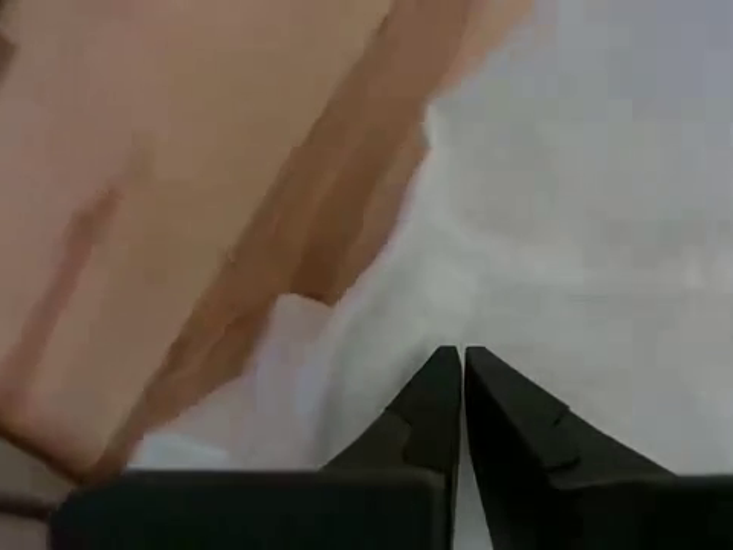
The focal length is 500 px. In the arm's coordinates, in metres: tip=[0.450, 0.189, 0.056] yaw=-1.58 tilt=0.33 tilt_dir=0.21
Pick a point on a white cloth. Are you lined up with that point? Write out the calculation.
White cloth: pixel (565, 291)
Where the gripper would land: (460, 344)
Error right in the image ≈ 0.030 m
Error up in the image ≈ 0.014 m
Image right, in the arm's axes = (cos(yaw), sin(yaw)) = (cos(-1.58), sin(-1.58)) = (-0.009, -1.000)
Image up, in the arm's axes = (-sin(yaw), cos(yaw)) = (1.000, -0.009)
Move = error right × image right + error up × image up = 0.030 × (-0.009, -1.000) + 0.014 × (1.000, -0.009) = (0.014, -0.030) m
New position = tip + move = (0.450, 0.189) + (0.014, -0.030) = (0.464, 0.159) m
Length of the move = √(0.014² + (-0.030)²) = 0.033 m
Lined up (within 0.02 m)? 0.033 ≥ 0.02, so no
